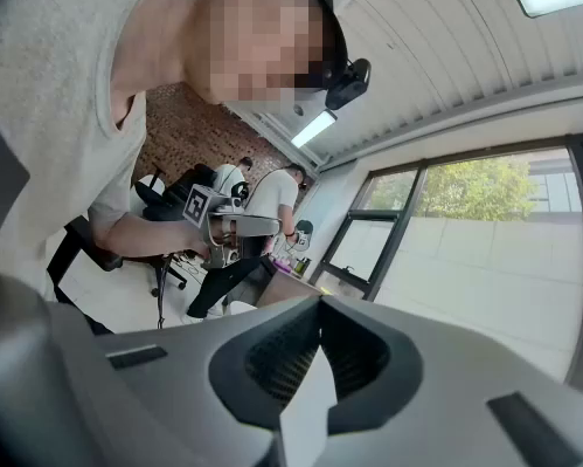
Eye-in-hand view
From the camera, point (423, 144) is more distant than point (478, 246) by 0.56 metres.
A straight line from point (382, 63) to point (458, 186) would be 1.41 metres long.
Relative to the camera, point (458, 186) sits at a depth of 1.15 metres.
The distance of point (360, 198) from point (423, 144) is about 1.14 metres.
